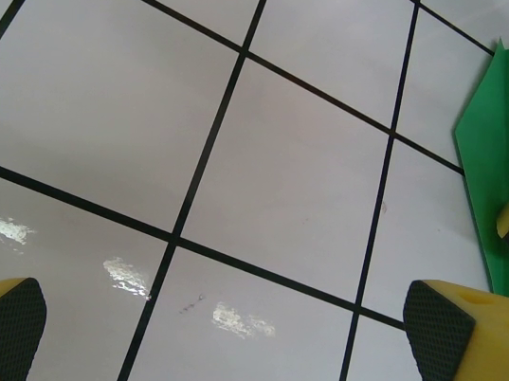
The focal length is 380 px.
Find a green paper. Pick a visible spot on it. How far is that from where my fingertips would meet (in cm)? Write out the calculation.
Where the fingertips would meet: at (224, 297), depth ≈ 9.4 cm
Green paper: at (489, 132), depth ≈ 24.7 cm
Ahead = object depth - fingertip depth = 24.7 - 9.4 = 15.3 cm
Right of the fingertips ≈ 17.8 cm
Down from the fingertips ≈ -5.3 cm
Distance = √(ahead² + right² + down²) = √(15.3² + 17.8² + (-5.3)²) = 24.1 cm
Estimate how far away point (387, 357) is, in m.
0.185
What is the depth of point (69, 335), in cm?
13.9
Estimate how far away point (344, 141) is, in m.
0.203
